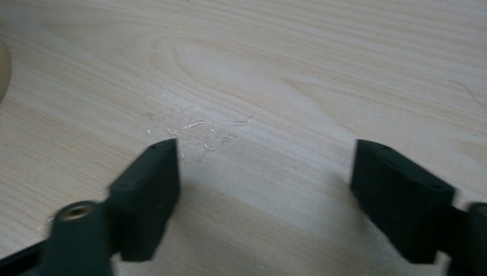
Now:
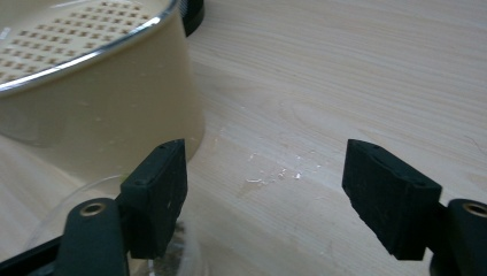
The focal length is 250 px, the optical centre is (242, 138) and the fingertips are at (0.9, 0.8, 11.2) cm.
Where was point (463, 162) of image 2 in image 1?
[453, 123]
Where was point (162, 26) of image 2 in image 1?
out of view
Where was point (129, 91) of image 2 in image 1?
out of view
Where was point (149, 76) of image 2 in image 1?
out of view
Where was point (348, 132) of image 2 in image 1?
[265, 86]
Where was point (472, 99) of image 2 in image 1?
[456, 25]
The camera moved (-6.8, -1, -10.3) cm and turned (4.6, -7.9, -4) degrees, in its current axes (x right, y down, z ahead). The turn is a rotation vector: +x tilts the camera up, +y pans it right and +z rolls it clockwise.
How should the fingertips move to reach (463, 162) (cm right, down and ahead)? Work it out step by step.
Match in image 1: (453, 123)
Lens distortion: small
Corrected for the turn = (453, 123) rotated by (-4.6, 7.9, 4) degrees = (520, 161)
Disparity in x = 520 - 463 = 57 px
Pixels from centre = 520 - 242 = 278 px
Depth = (focal length × move right - pixels from centre × move ahead) / disparity = (250 × (-6.8) - 278 × (-10.3)) / 57 = (-1700 - (-2863.4)) / 57 = 1163.4 / 57 = 20.4 cm
Right of the camera ≈ 18.2 cm
Down from the camera ≈ 2.0 cm
From the fingertips = (right, down, depth) - fingertips = (18.2, 2.0, 20.4) - (0.9, 0.8, 11.2) = (17.3, 1.2, 9.2) cm
Between the fingers? no
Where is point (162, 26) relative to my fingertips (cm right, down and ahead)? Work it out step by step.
Match in image 1: out of view, so can't triangulate
Estimated depth ≈ 13.5 cm
Right of the camera = (x - centre x) × depth / focal length = (162 - 242) × 13.5 / 250 = -4.3 cm
Down from the camera = (y - centre y) × depth / focal length = (26 - 138) × 13.5 / 250 = -6.0 cm
From the fingertips = (right, down, depth) - fingertips = (-4.3, -6.0, 13.5) - (0.9, 0.8, 11.2) = (-5.2, -6.8, 2.3) cm
Between the fingers? no
